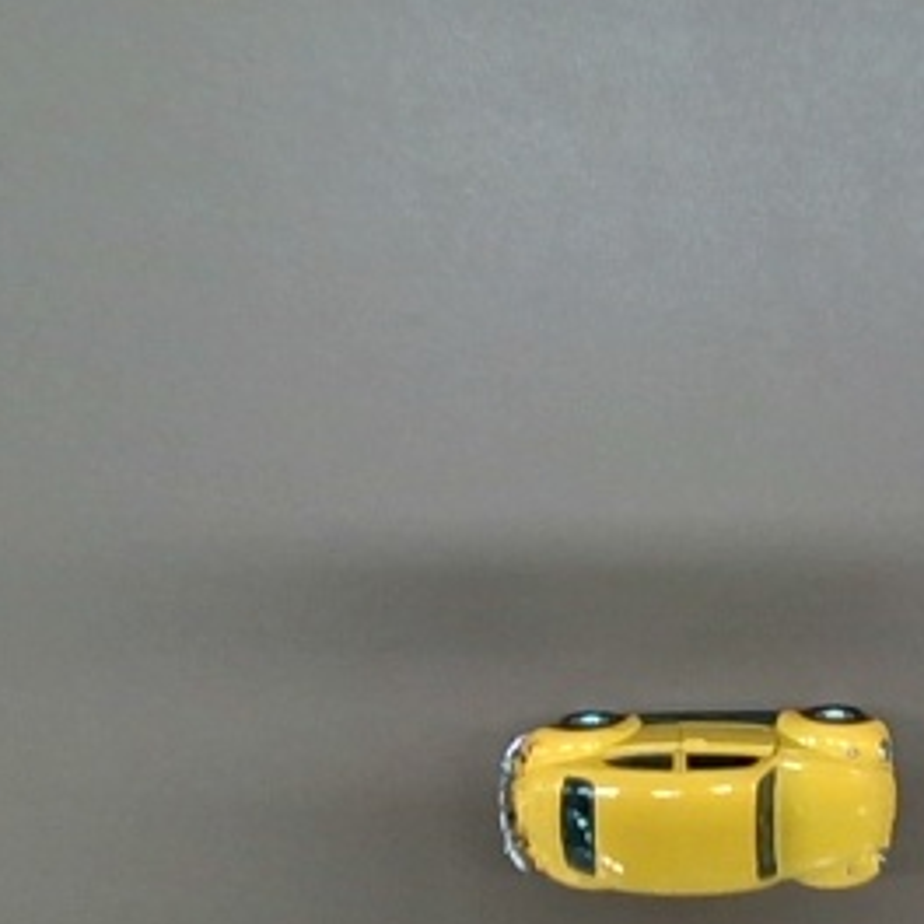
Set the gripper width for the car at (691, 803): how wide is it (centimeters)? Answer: I'd say 5 cm.
